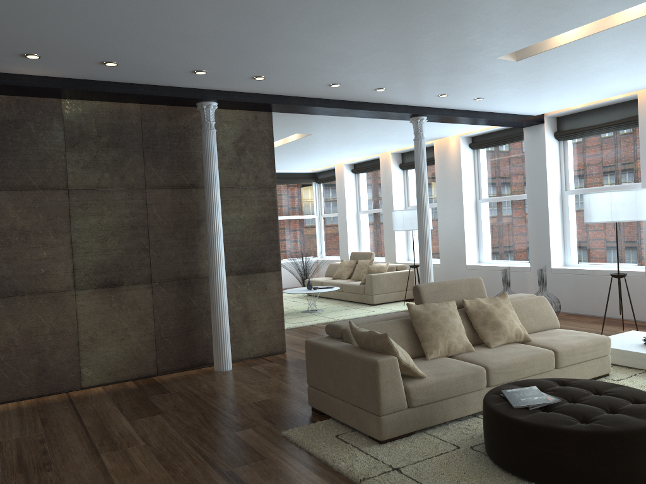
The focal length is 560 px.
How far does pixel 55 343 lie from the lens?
548 cm

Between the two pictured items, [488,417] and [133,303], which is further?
[133,303]

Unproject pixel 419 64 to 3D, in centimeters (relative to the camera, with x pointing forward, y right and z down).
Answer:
(537, 93, -170)

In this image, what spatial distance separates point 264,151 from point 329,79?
4.33 ft

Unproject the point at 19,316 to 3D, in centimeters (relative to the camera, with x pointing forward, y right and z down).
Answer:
(532, -288, 71)

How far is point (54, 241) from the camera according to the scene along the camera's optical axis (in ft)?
18.0

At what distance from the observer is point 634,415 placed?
3.06 metres

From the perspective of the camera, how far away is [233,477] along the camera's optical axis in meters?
3.39

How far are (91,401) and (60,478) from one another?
1738mm

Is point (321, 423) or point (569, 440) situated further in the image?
point (321, 423)

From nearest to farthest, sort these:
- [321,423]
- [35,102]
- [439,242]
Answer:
[321,423] → [35,102] → [439,242]

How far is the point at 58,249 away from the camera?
5498 mm

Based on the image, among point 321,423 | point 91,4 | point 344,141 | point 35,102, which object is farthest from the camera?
point 344,141

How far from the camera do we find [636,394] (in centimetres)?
339

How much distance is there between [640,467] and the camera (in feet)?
9.39

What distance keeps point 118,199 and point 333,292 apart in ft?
20.4

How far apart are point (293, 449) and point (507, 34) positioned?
367 cm

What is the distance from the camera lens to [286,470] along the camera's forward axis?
11.3 ft

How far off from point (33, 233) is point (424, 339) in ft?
12.5

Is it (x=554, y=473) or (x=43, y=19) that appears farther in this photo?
(x=43, y=19)

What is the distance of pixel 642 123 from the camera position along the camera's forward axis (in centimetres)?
727

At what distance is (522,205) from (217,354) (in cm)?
590

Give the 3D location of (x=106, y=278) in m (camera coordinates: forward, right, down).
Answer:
(5.72, -2.22, 0.38)
